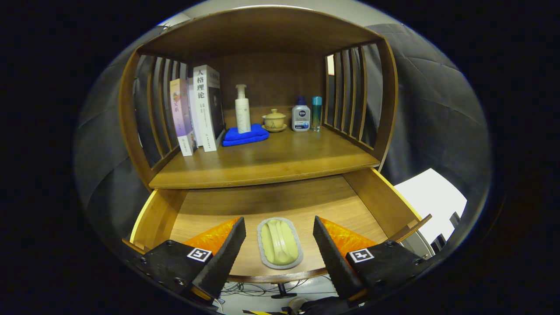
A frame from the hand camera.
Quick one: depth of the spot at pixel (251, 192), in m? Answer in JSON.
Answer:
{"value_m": 0.367}
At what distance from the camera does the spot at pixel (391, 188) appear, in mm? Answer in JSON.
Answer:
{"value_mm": 224}
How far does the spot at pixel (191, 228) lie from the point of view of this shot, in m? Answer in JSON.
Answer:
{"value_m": 0.250}
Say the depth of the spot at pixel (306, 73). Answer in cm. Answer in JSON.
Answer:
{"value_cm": 43.7}
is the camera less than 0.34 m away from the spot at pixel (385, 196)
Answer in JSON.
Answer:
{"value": true}
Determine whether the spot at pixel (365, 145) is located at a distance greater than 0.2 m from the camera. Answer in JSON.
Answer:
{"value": true}
